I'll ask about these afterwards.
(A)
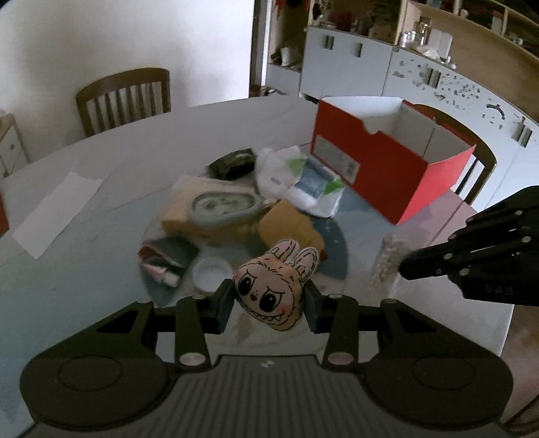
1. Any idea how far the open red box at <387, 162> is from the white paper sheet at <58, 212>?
Approximately 0.495 m.
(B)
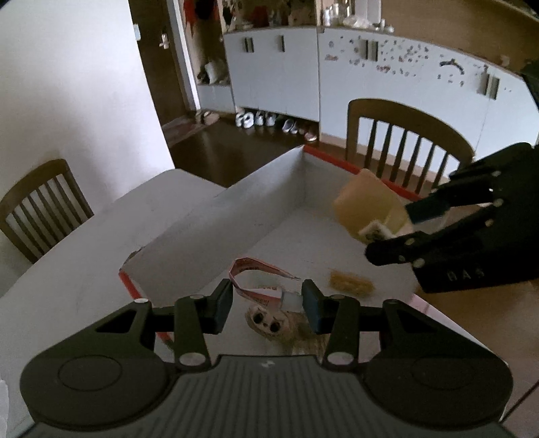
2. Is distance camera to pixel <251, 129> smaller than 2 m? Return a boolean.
False
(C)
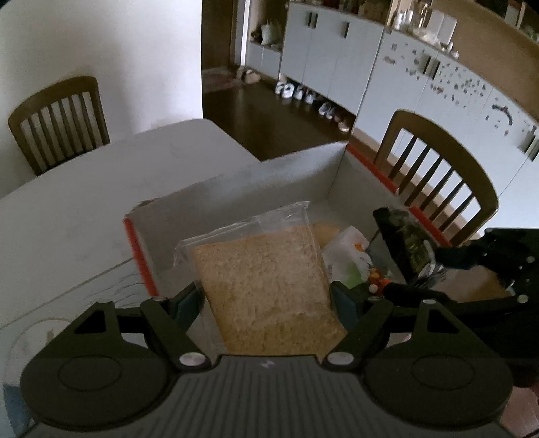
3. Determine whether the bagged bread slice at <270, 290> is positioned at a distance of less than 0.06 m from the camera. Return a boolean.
False
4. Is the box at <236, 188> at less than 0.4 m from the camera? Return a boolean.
True
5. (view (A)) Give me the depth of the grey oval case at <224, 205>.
Approximately 0.275 m.
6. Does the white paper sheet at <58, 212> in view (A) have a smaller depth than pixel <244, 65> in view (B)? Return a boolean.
True
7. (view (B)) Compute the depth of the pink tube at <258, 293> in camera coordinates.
Approximately 0.142 m.
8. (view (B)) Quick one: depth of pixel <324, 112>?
Approximately 1.816 m.
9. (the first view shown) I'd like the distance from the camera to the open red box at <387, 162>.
Approximately 0.305 m.
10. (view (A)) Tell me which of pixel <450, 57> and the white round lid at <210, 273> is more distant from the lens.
Pixel <450, 57>.
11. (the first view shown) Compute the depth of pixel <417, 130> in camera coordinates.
Approximately 0.477 m.
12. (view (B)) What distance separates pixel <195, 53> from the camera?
Approximately 2.305 m.
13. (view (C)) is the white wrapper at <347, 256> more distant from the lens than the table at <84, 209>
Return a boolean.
False
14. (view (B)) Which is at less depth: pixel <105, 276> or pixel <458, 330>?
Pixel <458, 330>.
